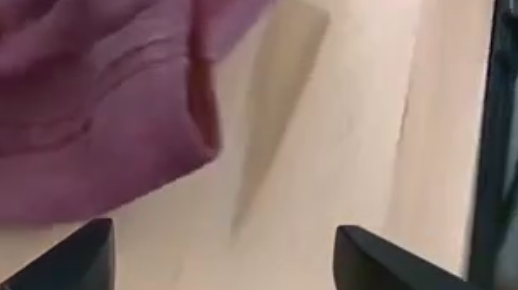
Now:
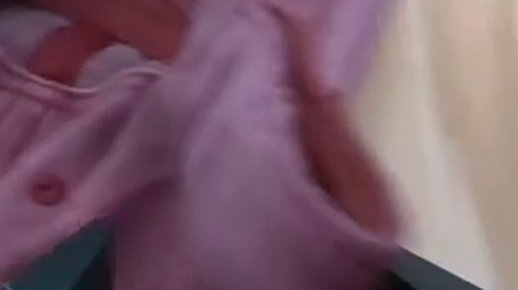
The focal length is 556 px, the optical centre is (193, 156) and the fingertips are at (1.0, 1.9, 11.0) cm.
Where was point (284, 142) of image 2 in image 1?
[171, 86]
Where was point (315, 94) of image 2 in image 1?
[201, 57]
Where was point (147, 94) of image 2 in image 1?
out of view
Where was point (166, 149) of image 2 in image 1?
[79, 32]
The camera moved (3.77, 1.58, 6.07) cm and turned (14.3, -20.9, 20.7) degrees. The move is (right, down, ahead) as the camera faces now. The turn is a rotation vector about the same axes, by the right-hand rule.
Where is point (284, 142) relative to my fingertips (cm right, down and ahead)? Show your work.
Same point in image 1: (171, 86)
Lens distortion: small
Without the rotation = (171, 86) rotated by (-14.3, 20.9, -20.7) degrees = (378, 199)
Shift in x = 378 − 284 = 94 px
Pixels from centre = 378 − 193 = 185 px
Depth = (focal length × move right − pixels from centre × move ahead) / shift = (556 × 3.77 − 185 × 6.07) / 94 = (2096.12 − 1122.95) / 94 = 973.17 / 94 = 10.4 cm
Right of the camera = (x − centre x) × depth / focal length = (284 − 193) × 10.4 / 556 = 1.7 cm
Down from the camera = (y − centre y) × depth / focal length = (142 − 156) × 10.4 / 556 = -0.3 cm
From the fingertips = (right, down, depth) − fingertips = (1.7, -0.3, 10.4) − (1.0, 1.9, 11.0) = (0.7, -2.2, -0.6) cm
Is that point where the fingertips would close? no
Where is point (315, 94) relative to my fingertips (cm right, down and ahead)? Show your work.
Same point in image 1: (201, 57)
Lens distortion: small
Without the rotation = (201, 57) rotated by (-14.3, 20.9, -20.7) degrees = (396, 159)
Shift in x = 396 − 315 = 81 px
Pixels from centre = 396 − 193 = 203 px
Depth = (focal length × move right − pixels from centre × move ahead) / shift = (556 × 3.77 − 203 × 6.07) / 81 = (2096.12 − 1232.21) / 81 = 863.91 / 81 = 10.7 cm
Right of the camera = (x − centre x) × depth / focal length = (315 − 193) × 10.7 / 556 = 2.3 cm
Down from the camera = (y − centre y) × depth / focal length = (94 − 156) × 10.7 / 556 = -1.2 cm
From the fingertips = (right, down, depth) − fingertips = (2.3, -1.2, 10.7) − (1.0, 1.9, 11.0) = (1.3, -3.1, -0.3) cm
Is that point where the fingertips would close? no
